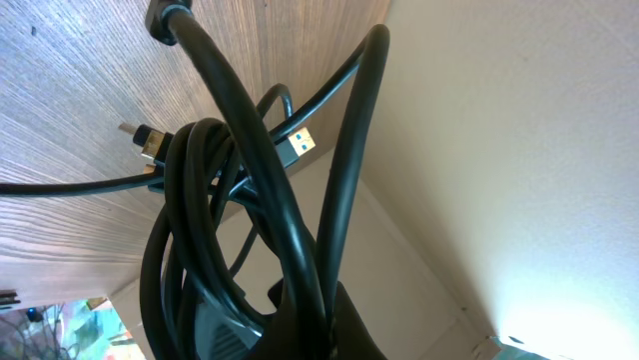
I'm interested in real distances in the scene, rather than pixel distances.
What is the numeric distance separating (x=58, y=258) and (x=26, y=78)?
382 mm

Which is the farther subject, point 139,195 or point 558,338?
point 558,338

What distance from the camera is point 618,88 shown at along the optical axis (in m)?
0.317

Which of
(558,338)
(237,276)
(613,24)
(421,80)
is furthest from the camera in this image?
(237,276)

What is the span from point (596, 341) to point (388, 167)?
523mm

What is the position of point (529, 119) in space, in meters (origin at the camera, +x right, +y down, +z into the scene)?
(0.274, -0.080, 0.420)

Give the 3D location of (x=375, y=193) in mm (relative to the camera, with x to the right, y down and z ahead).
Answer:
(172, 39, 1004)

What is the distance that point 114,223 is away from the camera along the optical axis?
52.7cm

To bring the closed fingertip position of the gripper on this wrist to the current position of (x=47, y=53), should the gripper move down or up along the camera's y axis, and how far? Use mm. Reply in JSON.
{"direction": "up", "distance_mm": 128}

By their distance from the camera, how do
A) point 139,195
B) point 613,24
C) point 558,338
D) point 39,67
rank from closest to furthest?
point 39,67, point 613,24, point 139,195, point 558,338

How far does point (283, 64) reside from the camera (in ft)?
1.482

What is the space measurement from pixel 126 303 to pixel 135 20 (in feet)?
2.816

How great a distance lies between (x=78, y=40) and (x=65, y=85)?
1.83 inches

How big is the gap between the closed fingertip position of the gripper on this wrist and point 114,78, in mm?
300

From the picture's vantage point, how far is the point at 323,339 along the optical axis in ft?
0.229

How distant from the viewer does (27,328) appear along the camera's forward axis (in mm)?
2035

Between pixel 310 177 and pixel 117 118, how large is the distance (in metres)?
0.709

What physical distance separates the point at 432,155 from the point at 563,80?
309 millimetres

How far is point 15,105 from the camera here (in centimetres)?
25.5

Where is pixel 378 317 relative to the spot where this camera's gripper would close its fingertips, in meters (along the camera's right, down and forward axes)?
(0.168, 0.354, 0.823)

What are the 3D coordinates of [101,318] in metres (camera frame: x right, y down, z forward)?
(-1.448, 0.909, 2.120)

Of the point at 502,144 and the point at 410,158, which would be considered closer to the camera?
the point at 502,144

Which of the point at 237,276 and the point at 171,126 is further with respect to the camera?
the point at 237,276

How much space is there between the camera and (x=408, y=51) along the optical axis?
21.19 inches

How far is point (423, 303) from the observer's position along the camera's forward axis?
3.073 feet

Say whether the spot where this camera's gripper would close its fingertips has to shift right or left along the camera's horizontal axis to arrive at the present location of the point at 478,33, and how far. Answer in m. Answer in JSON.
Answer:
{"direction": "right", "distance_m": 0.203}

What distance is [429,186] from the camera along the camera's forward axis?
73.3 cm
